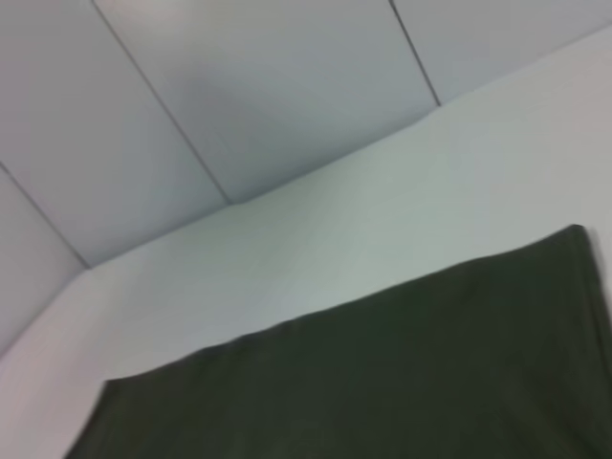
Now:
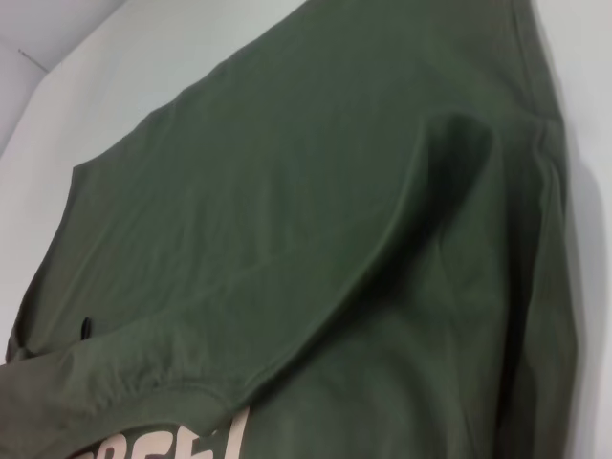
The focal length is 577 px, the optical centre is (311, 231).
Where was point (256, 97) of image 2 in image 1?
[321, 375]
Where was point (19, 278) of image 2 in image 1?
out of view
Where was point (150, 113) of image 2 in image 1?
[201, 349]
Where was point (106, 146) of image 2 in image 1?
[146, 370]
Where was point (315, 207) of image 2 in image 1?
out of view
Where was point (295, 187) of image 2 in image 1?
out of view
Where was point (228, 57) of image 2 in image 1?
[292, 316]
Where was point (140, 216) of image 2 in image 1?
out of view
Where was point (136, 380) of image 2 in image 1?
out of view
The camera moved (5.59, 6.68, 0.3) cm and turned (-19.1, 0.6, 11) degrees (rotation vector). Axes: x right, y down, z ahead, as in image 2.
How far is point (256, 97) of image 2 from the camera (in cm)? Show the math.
In image 1: (321, 375)
Lens distortion: small
Without the rotation = (321, 375) rotated by (19.1, -0.6, -11) degrees = (323, 177)
Parallax in y = 177 − 97 = 80 px
Pixels from centre = 177 − 231 = -54 px
Depth = (focal length × move down − pixels from centre × move ahead) ÷ parallax = (577 × 6.68 − (-54) × 0.3) ÷ 80 = (3854.36 − (-16.2)) ÷ 80 = 3870.56 ÷ 80 = 48.4 cm
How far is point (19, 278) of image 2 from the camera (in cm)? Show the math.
In image 1: out of view, so can't triangulate
Depth by eye ≈ 65.2 cm
